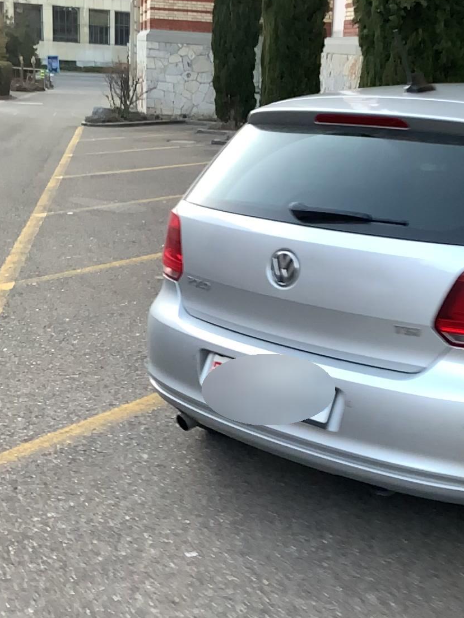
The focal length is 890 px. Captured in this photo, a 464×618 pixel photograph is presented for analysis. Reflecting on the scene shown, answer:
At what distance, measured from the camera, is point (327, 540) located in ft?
9.60

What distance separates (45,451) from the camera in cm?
354

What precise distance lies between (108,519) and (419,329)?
1281mm

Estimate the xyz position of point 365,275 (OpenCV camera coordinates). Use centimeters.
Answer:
(38, -10, 254)

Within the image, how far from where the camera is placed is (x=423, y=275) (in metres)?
2.46

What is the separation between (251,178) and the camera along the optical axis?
2977 mm

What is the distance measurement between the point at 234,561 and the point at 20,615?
2.22 ft

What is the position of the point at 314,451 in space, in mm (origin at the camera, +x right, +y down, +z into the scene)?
(248, 428, 2659)

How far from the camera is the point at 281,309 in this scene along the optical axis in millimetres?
2771

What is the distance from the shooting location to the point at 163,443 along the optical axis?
12.0 feet

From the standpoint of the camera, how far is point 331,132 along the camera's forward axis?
288 centimetres

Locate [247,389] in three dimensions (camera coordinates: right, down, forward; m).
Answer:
(0.05, 0.25, 2.82)

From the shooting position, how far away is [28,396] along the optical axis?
407 centimetres

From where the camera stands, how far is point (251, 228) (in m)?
2.75
